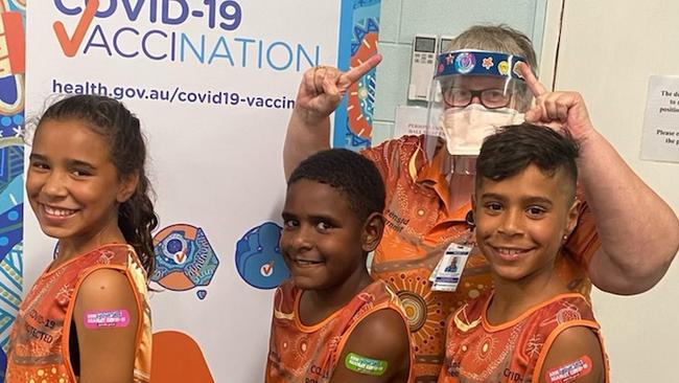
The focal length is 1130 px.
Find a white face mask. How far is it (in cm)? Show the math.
Location: (473, 127)
Edge pixels: (445, 135), (521, 113)
Apparent size = sqrt((521 - 445)^2 + (135 - 113)^2) = 79 px
Actual size ≈ 15.2 cm
Depth = focal length * actual size / apparent size = 1130 * 15.2 / 79 = 217.4 cm
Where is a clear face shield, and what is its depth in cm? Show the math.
Location: (472, 105)
Edge pixels: (442, 171), (501, 53)
Apparent size = sqrt((501 - 442)^2 + (171 - 53)^2) = 132 px
Actual size ≈ 25.2 cm
Depth = focal length * actual size / apparent size = 1130 * 25.2 / 132 = 215.7 cm
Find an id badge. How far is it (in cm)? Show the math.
Location: (450, 268)
Edge pixels: (437, 290), (463, 245)
Apparent size = sqrt((463 - 437)^2 + (290 - 245)^2) = 52 px
Actual size ≈ 9.8 cm
Depth = focal length * actual size / apparent size = 1130 * 9.8 / 52 = 213.0 cm
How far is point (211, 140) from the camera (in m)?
2.339
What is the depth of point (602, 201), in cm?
192.7
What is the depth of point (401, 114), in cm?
273.9
